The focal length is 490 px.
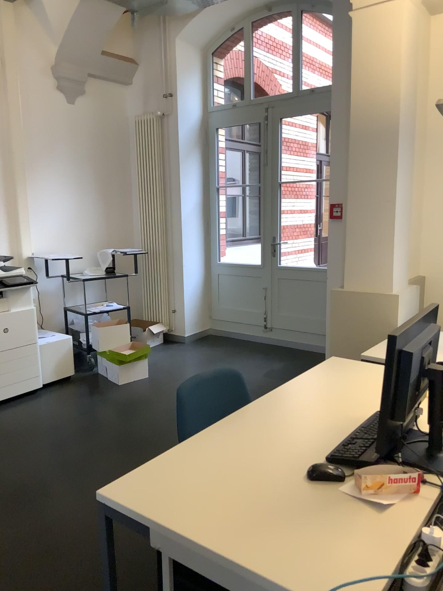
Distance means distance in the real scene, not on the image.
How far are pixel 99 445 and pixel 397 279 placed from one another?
232 centimetres

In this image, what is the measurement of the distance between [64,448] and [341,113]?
3428mm

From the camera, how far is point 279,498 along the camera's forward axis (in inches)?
53.3

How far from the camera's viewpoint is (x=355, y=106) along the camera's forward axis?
3.21 metres

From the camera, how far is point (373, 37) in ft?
10.3

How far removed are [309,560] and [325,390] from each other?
1.09 meters

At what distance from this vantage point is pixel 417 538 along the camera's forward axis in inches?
46.9

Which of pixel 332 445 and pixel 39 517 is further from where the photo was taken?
pixel 39 517

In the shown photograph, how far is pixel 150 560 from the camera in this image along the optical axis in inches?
82.9

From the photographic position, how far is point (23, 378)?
4.13 m

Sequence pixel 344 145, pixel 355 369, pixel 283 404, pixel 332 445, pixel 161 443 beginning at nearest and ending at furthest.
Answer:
1. pixel 332 445
2. pixel 283 404
3. pixel 355 369
4. pixel 161 443
5. pixel 344 145

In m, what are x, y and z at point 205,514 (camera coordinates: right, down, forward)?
(-0.04, 0.59, 1.29)

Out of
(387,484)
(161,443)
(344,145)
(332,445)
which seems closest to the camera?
(387,484)

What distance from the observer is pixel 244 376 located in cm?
469

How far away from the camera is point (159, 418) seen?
12.1 ft

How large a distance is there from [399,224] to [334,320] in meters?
0.81

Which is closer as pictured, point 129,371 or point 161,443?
point 161,443

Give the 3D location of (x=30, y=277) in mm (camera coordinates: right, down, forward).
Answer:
(-1594, -100, 4105)

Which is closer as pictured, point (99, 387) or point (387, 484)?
point (387, 484)

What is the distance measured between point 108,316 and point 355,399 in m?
3.16

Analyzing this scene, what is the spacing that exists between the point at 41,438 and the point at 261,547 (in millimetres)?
2577

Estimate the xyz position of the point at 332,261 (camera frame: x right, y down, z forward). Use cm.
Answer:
(99, -25, 437)

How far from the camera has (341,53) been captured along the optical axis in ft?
13.9
